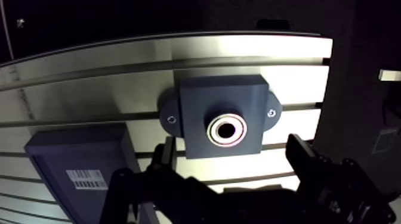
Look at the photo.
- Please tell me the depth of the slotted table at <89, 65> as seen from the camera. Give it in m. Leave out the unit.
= 0.195
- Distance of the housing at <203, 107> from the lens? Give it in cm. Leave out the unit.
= 19.2
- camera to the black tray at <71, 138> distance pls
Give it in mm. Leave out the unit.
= 214
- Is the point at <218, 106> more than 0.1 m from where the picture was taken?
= yep
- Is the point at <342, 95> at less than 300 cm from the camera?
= yep
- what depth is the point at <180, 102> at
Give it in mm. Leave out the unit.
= 207
